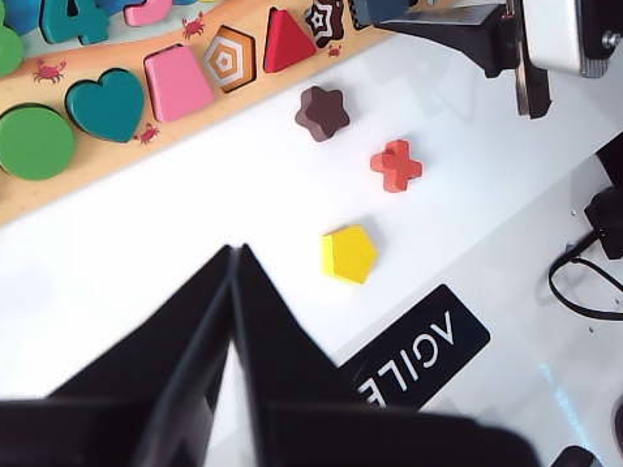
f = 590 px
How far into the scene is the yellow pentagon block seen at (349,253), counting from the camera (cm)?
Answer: 33.1 centimeters
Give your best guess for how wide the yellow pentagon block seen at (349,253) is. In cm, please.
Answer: 3.2 centimeters
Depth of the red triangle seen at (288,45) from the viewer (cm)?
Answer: 32.5 centimeters
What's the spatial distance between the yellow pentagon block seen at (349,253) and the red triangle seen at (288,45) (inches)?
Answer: 4.8 inches
